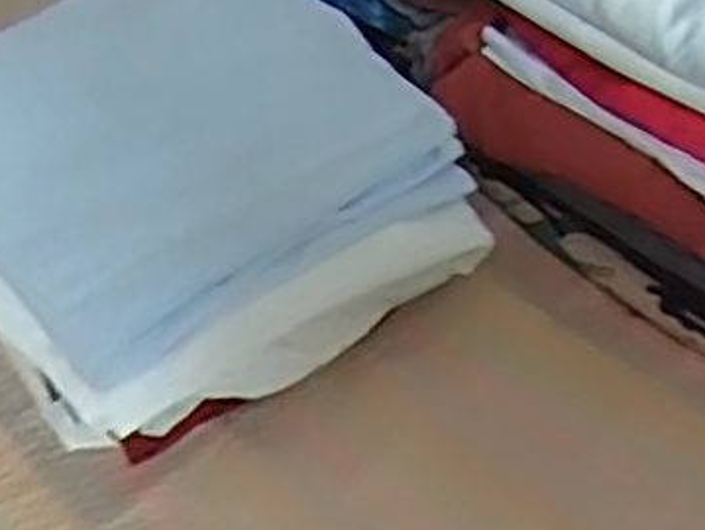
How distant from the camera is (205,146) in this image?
0.74 meters

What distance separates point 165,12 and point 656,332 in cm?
41.0

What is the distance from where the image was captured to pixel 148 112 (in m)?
0.75

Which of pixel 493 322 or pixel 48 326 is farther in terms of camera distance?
pixel 493 322

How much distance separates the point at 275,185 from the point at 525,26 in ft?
0.73

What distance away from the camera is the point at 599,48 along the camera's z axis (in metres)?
0.77

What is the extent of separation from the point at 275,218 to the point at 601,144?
0.792 feet

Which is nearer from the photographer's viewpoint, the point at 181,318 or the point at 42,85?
the point at 181,318

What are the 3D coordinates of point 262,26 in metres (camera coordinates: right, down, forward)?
(-0.064, -0.169, 0.790)

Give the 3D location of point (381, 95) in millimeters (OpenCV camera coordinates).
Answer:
(21, -121, 796)

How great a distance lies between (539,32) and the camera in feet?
2.63

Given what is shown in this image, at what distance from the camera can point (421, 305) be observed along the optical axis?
79.0 centimetres

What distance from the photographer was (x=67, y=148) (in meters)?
0.75

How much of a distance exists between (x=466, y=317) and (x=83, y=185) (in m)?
0.28

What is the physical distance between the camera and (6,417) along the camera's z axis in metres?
0.76

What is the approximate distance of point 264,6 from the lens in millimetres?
804

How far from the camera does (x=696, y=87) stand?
722mm

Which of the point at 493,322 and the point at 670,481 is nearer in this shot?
the point at 670,481

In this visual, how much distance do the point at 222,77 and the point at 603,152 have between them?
27.2 cm

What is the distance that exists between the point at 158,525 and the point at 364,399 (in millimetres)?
157

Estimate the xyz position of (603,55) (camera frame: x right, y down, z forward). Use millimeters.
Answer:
(175, -146, 772)
